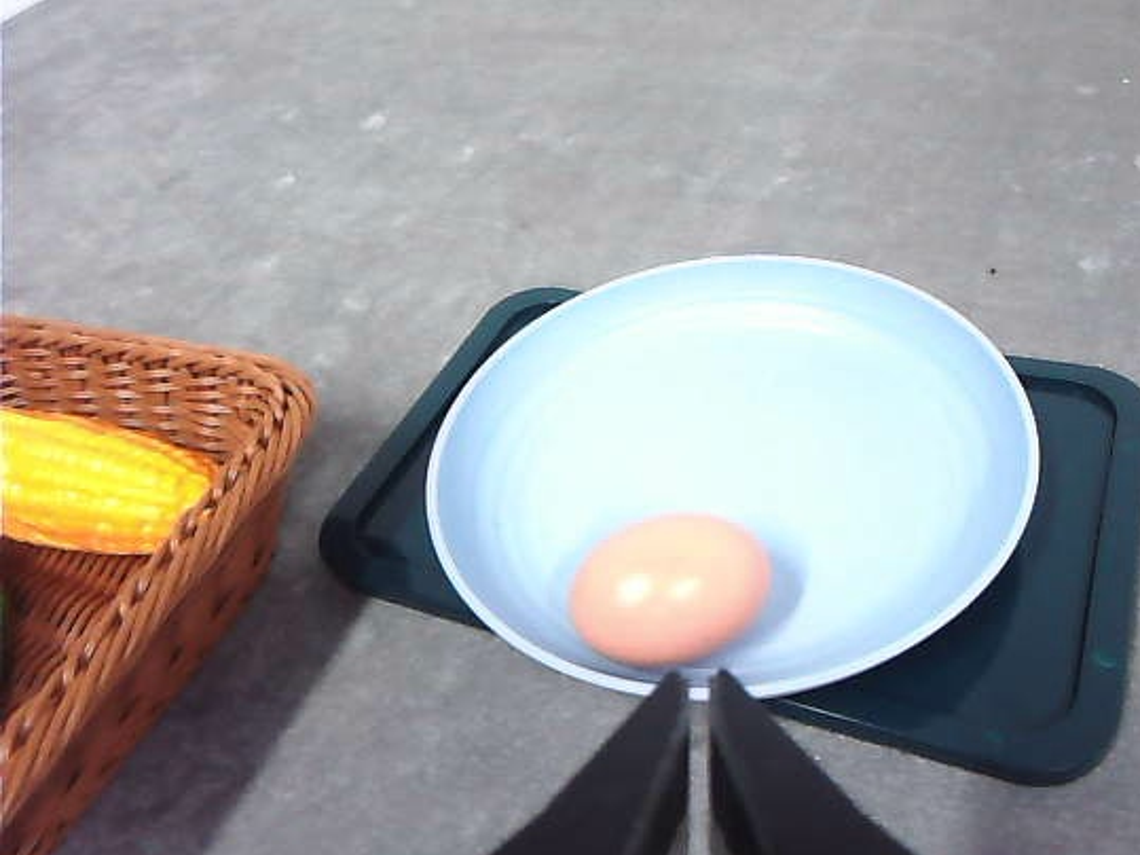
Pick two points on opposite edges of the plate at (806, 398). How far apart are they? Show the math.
Actual size ≈ 19.4 cm
Opposite edges: (428, 477), (1037, 477)
Size in the image = 1037 - 428 = 609 px
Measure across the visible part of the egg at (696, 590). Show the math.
Actual size ≈ 5.6 cm
Opposite edges: (572, 590), (768, 590)
Size in the image = 768 - 572 = 196 px
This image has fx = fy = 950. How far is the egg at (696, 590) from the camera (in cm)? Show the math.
Distance = focal length * actual size / size in the image = 950 * 5.6 / 196 = 27.1 cm
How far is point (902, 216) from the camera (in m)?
0.444
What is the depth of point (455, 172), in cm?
52.0
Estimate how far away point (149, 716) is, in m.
0.294
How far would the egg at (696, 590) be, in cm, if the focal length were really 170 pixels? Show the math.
Distance = focal length * actual size / size in the image = 170 * 5.6 / 196 = 4.9 cm
